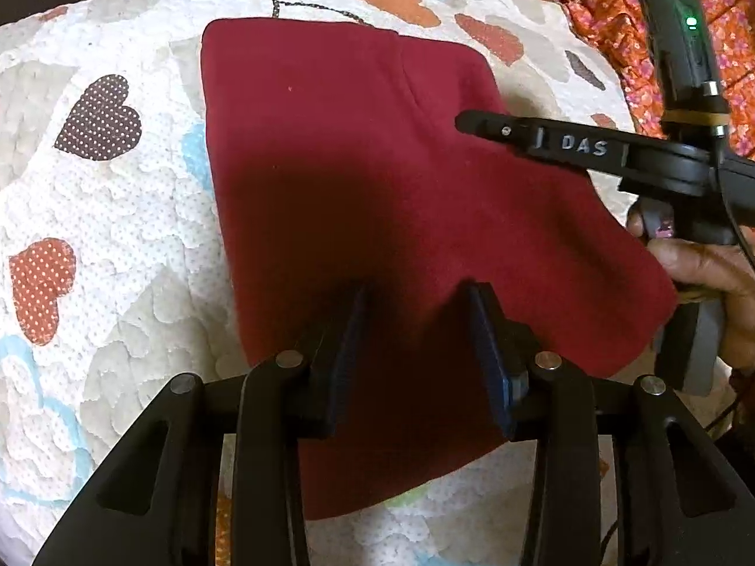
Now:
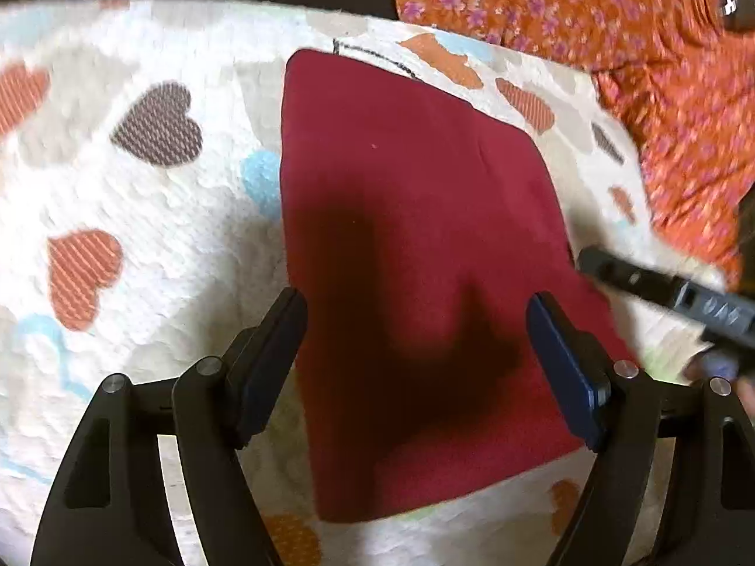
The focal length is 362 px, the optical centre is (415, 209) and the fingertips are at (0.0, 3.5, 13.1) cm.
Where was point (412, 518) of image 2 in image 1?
[401, 503]
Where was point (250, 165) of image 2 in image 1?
[190, 140]
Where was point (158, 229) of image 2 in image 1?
[104, 225]
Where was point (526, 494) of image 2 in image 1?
[530, 461]
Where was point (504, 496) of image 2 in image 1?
[504, 465]
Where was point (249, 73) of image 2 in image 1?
[186, 49]
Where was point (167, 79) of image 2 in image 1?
[105, 73]
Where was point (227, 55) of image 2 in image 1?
[163, 37]
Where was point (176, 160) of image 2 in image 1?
[117, 151]
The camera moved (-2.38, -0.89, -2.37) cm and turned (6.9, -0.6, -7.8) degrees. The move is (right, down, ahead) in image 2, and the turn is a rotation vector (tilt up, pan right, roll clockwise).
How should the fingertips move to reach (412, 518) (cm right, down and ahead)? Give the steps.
In image 1: (401, 503)
Lens distortion: too large to triangulate
Depth ≈ 13.9 cm
Right of the camera ≈ -0.2 cm
Down from the camera ≈ 16.4 cm
From the fingertips = (right, down, depth) - fingertips = (-0.2, 16.4, 13.9) - (0.0, 3.5, 13.1) = (-0.2, 12.9, 0.8) cm
Between the fingers? no
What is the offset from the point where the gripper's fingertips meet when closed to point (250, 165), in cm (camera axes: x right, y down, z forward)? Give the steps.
In image 1: (190, 140)
Lens distortion: too large to triangulate
Depth ≈ 22.4 cm
Right of the camera ≈ -11.0 cm
Down from the camera ≈ -3.0 cm
From the fingertips = (right, down, depth) - fingertips = (-11.0, -3.0, 22.4) - (0.0, 3.5, 13.1) = (-11.0, -6.5, 9.3) cm
Between the fingers? no
